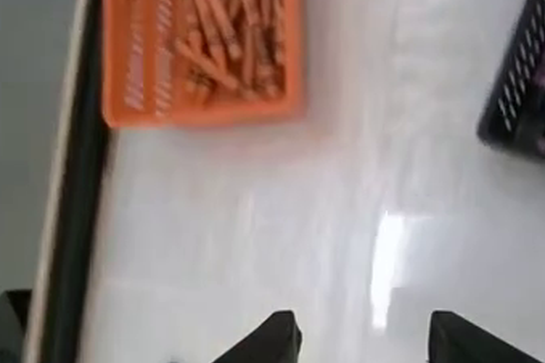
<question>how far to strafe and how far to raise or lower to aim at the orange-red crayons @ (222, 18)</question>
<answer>left: 6.9 cm, up: 7.9 cm</answer>
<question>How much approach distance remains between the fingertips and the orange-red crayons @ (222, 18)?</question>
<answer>about 25.5 cm</answer>
